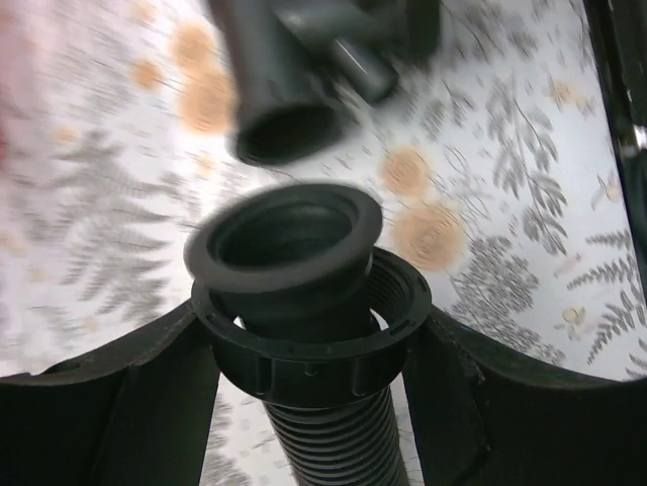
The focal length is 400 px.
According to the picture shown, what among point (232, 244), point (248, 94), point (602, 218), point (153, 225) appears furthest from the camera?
point (153, 225)

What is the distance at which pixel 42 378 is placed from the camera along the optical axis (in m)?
0.07

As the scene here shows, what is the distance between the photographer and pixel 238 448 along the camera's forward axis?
10.44 inches

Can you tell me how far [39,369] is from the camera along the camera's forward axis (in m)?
0.30

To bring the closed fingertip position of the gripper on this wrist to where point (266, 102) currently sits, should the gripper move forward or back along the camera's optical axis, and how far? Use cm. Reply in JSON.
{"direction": "forward", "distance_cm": 4.6}

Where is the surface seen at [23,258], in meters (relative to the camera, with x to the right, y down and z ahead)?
(-0.226, 0.009, 0.304)

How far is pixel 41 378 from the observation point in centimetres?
6.5

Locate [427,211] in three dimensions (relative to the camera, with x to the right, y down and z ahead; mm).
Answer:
(68, -22, 241)

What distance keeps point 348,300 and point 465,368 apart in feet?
0.14

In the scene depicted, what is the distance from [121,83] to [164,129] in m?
0.05

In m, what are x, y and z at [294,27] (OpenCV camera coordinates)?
(-0.011, -0.116, 0.209)

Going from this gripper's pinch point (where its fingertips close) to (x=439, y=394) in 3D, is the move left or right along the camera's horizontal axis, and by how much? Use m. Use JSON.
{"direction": "right", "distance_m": 0.032}

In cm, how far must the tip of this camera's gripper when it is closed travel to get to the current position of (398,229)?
11.2

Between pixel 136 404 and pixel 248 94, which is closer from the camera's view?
pixel 136 404

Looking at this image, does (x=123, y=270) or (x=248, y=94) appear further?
(x=123, y=270)

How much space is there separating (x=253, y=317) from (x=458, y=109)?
0.631 ft

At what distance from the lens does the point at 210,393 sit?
125 mm

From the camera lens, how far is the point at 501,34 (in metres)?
0.23

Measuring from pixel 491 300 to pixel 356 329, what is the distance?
5.63 inches

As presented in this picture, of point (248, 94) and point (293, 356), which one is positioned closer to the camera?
point (293, 356)

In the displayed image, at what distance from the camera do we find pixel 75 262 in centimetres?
29.4

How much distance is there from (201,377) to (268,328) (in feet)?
0.08

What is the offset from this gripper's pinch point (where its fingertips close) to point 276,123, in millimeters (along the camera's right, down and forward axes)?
(-20, -85, 67)

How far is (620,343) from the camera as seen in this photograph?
0.716 ft

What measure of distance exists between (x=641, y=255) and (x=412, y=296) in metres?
0.18

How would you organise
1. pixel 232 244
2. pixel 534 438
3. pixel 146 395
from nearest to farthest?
pixel 534 438 < pixel 146 395 < pixel 232 244

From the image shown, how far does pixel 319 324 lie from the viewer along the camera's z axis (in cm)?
11.3
